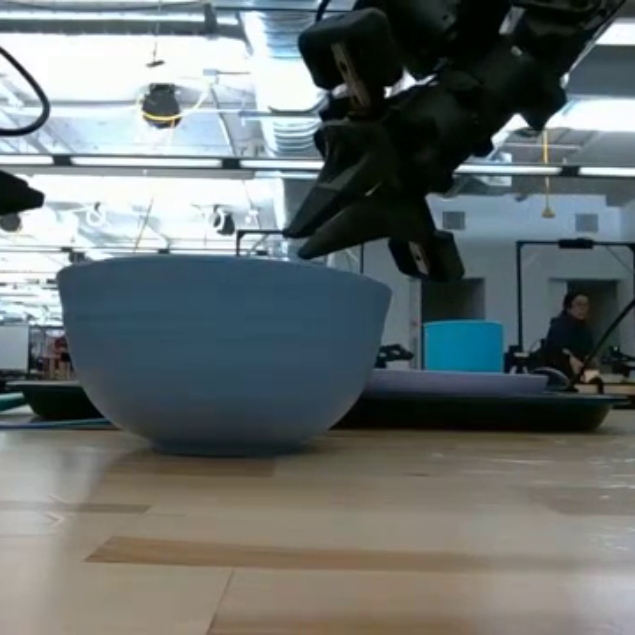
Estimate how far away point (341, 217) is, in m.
0.37
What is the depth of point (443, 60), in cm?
40.8
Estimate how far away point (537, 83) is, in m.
0.39
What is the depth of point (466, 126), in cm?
36.2
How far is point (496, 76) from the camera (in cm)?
37.1
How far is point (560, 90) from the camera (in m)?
0.39
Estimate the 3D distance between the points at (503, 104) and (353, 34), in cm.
12.9
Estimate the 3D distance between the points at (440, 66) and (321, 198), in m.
0.16
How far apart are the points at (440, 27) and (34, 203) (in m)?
0.30
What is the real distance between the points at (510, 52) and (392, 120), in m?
0.11
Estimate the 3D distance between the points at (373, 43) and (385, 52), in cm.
1.0
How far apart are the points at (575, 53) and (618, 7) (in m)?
0.04
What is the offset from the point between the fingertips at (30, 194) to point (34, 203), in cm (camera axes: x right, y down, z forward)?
-0.3, 0.4, 1.2
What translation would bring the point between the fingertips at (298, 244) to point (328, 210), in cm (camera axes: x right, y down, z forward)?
1.8, -1.8, -1.1
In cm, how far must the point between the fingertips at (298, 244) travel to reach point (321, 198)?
3.0
